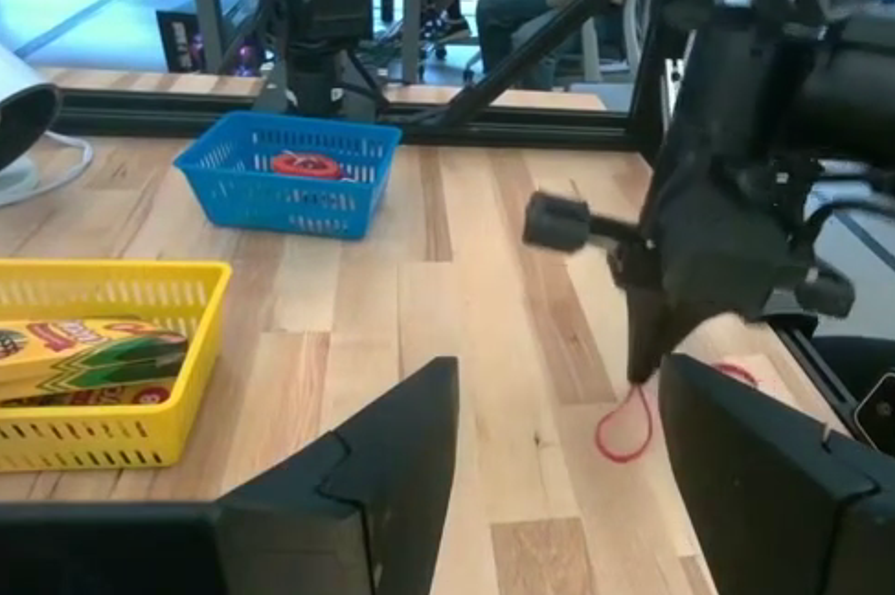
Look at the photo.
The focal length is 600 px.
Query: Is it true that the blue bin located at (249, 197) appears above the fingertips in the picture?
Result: yes
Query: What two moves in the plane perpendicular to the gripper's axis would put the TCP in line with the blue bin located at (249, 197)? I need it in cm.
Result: 21.3 cm left, then 4.2 cm down
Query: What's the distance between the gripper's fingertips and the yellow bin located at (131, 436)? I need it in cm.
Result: approximately 25.4 cm
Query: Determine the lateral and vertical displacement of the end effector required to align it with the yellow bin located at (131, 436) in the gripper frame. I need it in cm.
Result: 18.7 cm left, then 10.7 cm down
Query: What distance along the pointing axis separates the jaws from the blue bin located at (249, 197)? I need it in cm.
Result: approximately 35.0 cm
